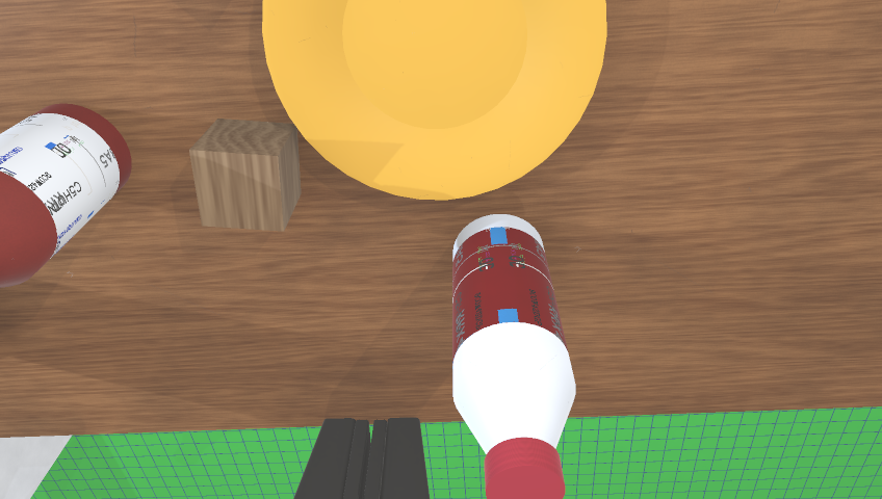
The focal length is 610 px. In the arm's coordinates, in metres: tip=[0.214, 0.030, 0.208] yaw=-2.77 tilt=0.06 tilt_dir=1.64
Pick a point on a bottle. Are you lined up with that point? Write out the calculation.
Bottle: pixel (510, 357)
Where the gripper would land: (430, 28)
Gap right in the image ≈ 0.035 m
Gap up in the image ≈ -0.107 m
Image right, in the arm's axes = (cos(yaw), sin(yaw)) = (cos(-2.77), sin(-2.77)) = (-0.932, -0.363)
Image up, in the arm's axes = (-sin(yaw), cos(yaw)) = (0.363, -0.932)
Move = gap right × image right + gap up × image up = 0.035 × (-0.932, -0.363) + (-0.107) × (0.363, -0.932) = (-0.071, 0.087) m
Goal = tip + move = (0.214, 0.030) + (-0.071, 0.087) = (0.143, 0.117) m
Distance to move = √((-0.071)² + 0.087²) = 0.112 m
Lined up (within 0.02 m)? 0.112 ≥ 0.02, so no
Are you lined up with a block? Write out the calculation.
Block: pixel (247, 174)
Where the gripper would land: (430, 28)
Gap right in the image ≈ -0.089 m
Gap up in the image ≈ -0.059 m
Image right, in the arm's axes = (cos(yaw), sin(yaw)) = (cos(-2.77), sin(-2.77)) = (-0.932, -0.363)
Image up, in the arm's axes = (-sin(yaw), cos(yaw)) = (0.363, -0.932)
Move = gap right × image right + gap up × image up = -0.089 × (-0.932, -0.363) + (-0.059) × (0.363, -0.932) = (0.062, 0.087) m
Goal = tip + move = (0.214, 0.030) + (0.062, 0.087) = (0.276, 0.117) m
Distance to move = √(0.062² + 0.087²) = 0.107 m
Lined up (within 0.02 m)? 0.107 ≥ 0.02, so no
